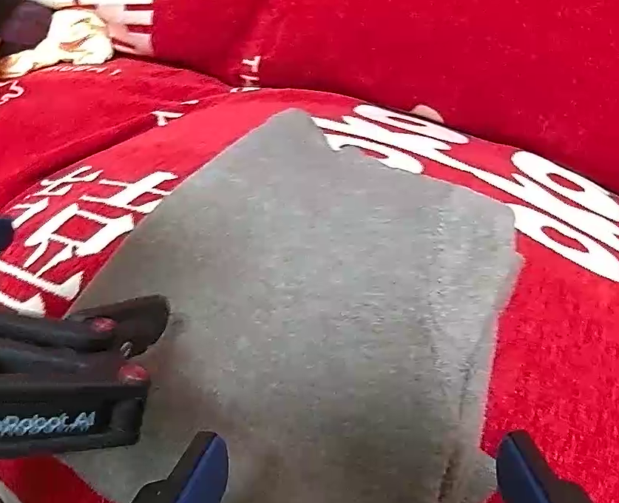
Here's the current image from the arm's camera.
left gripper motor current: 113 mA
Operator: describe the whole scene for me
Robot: A grey piece of fabric lies on a red fuzzy surface printed with large white lettering and characters. A black gripper arm with red dots comes in from the left, and two dark blue-and-black gripper tips show at the bottom edge. More red fabric rises behind, with a yellowish patterned item at the top left.
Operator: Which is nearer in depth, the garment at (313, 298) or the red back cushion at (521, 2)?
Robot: garment
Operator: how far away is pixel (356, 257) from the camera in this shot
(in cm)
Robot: 22.4
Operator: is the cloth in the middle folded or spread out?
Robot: Folded
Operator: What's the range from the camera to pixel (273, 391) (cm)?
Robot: 17.1
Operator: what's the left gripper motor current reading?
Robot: 113 mA
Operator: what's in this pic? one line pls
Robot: A robot's grippers near a grey cloth resting on a red cover with white lettering.
